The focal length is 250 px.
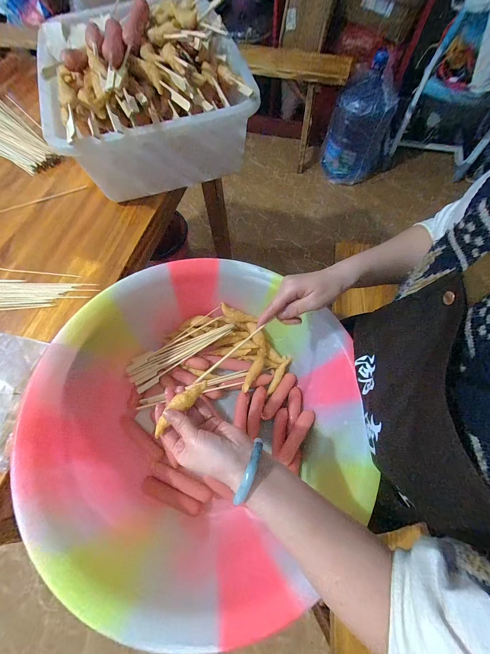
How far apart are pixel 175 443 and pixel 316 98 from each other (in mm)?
1584

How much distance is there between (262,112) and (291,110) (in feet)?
0.556

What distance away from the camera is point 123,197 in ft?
1.414

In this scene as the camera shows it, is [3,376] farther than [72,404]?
No

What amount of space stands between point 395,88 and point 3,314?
1627 mm

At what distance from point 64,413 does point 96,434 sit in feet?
0.211

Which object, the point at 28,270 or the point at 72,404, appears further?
the point at 28,270

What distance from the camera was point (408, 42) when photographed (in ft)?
3.297

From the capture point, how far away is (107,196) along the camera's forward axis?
1.405 ft

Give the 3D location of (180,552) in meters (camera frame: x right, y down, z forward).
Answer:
(-0.083, 0.290, 0.327)

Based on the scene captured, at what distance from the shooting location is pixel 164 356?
18.55 inches

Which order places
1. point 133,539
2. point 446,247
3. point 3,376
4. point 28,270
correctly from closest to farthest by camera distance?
point 446,247
point 3,376
point 133,539
point 28,270

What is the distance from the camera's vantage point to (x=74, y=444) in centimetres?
34.4

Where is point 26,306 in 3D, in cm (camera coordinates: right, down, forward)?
(-33.0, -3.0, 38.4)

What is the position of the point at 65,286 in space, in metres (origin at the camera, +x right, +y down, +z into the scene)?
(-0.278, -0.063, 0.393)

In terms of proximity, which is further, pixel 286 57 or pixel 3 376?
pixel 286 57

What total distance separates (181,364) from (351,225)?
1148 mm

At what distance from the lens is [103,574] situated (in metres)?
0.271

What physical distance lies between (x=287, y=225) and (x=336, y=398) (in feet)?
3.446

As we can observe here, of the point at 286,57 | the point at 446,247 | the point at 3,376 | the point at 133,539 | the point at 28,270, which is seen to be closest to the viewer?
the point at 446,247

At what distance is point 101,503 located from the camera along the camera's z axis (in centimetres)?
33.8

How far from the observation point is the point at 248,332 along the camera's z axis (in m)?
0.509

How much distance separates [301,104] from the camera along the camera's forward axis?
1.259 meters
